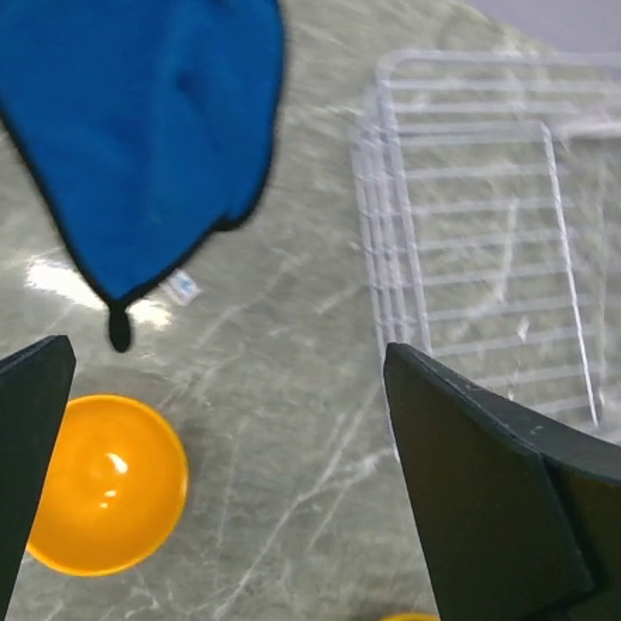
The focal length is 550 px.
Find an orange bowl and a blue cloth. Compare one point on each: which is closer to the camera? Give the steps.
Orange bowl: pixel (103, 487), depth ≈ 38.3 cm
Blue cloth: pixel (138, 100), depth ≈ 43.6 cm
Depths: 38.3 < 43.6
Closer to the camera: orange bowl
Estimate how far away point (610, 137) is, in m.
0.546
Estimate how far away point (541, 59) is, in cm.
54.1
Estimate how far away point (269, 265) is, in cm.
45.1
